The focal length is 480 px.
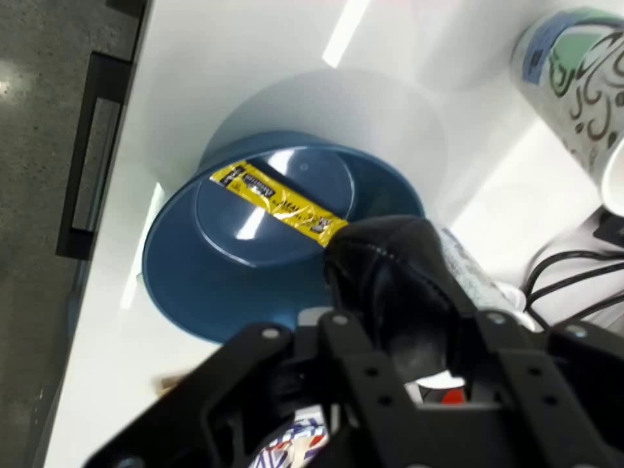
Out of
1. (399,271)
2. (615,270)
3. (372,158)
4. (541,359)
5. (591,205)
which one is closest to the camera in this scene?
(541,359)

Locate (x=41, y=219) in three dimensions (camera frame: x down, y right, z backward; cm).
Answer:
(-4.1, -76.0, -133.2)

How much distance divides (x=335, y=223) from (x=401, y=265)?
0.644 ft

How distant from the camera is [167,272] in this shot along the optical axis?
30.0 cm

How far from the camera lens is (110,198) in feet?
1.026

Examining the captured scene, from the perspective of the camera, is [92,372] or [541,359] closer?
[541,359]

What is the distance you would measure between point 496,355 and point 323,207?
0.248 meters

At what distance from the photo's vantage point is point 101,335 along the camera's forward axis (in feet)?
1.339

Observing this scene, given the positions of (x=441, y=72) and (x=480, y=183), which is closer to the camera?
(x=441, y=72)

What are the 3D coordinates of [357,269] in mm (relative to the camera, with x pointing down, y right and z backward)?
(11, 14, -152)

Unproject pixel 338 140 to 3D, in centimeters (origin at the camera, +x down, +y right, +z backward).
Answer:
(-6.2, 1.7, -31.7)

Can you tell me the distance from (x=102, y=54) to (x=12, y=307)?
4.814 feet

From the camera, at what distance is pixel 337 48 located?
27.4 centimetres

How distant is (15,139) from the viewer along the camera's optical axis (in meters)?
1.165

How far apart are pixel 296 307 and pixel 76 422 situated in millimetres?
305

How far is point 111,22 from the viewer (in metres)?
1.041

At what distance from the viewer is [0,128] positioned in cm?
114.1

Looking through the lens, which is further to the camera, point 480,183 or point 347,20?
point 480,183

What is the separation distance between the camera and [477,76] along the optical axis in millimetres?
306

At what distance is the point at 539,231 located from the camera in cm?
42.6

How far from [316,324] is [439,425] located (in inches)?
1.98

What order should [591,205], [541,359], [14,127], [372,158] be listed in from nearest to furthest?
1. [541,359]
2. [372,158]
3. [591,205]
4. [14,127]

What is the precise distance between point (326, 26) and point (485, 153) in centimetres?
15.7
